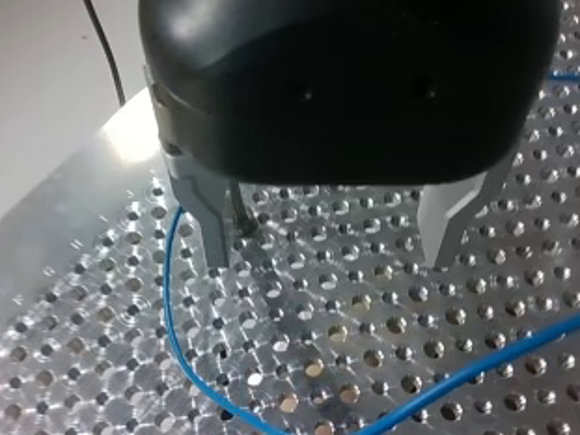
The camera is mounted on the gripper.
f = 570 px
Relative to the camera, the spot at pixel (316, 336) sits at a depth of 10.6 in.
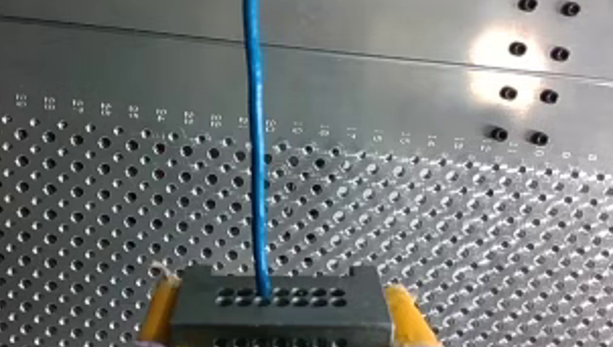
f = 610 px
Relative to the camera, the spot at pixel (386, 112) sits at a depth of 17.8 in.
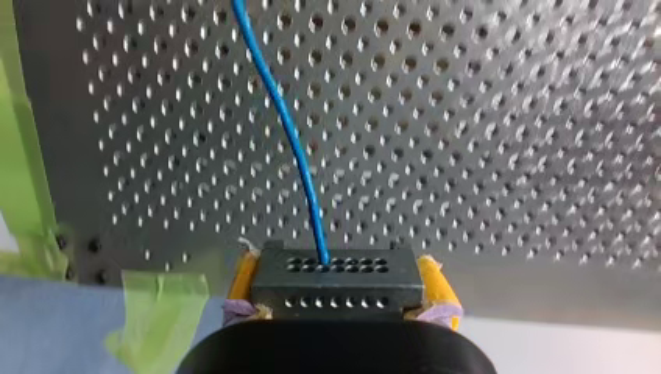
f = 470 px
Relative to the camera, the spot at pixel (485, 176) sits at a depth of 12.9 in.
